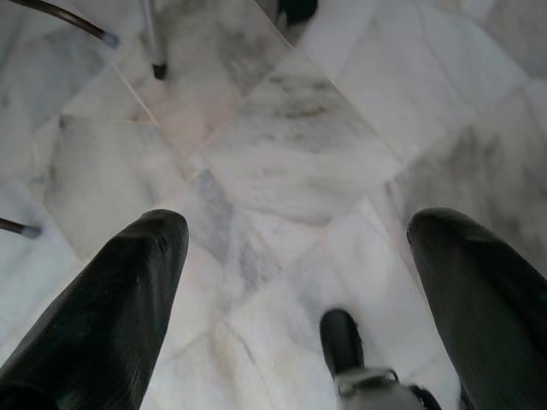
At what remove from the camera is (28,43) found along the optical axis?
85.3 centimetres

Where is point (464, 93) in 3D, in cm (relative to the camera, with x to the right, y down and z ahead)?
(37.6, -22.3, 69.7)

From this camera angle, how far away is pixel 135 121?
764mm

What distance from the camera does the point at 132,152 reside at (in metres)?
0.75

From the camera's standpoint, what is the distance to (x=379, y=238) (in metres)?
0.67

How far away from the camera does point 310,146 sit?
0.71 metres

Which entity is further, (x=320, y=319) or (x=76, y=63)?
(x=76, y=63)

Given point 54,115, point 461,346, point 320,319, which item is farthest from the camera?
point 54,115

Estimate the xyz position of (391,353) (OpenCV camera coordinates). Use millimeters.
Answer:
(207, 270, 632)

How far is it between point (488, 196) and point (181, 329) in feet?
2.11

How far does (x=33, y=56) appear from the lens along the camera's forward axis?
0.85 m

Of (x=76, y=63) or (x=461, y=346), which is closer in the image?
(x=461, y=346)

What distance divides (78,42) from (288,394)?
91.2cm

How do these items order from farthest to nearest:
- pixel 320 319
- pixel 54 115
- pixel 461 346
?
pixel 54 115 → pixel 320 319 → pixel 461 346

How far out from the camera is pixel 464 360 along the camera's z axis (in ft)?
0.25

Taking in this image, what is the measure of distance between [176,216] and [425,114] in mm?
706

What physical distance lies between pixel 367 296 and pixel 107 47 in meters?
0.80

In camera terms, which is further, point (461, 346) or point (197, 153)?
point (197, 153)

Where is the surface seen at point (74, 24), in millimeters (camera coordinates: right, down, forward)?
(-447, -399, 767)

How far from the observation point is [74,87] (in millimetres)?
815

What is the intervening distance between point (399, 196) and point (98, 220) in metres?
0.62

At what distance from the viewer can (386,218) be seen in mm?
672

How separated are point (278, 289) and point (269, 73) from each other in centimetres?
44.9
